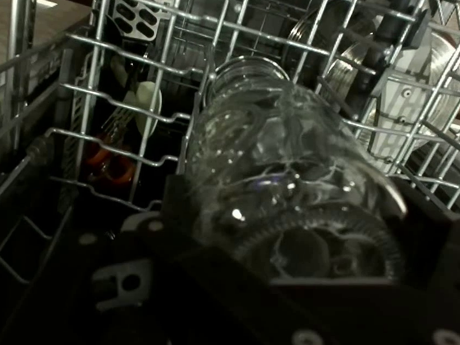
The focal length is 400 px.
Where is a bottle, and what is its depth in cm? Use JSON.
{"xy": [296, 199], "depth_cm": 12.3}
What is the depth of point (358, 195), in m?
0.127
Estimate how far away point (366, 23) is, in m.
0.315
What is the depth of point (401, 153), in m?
0.339
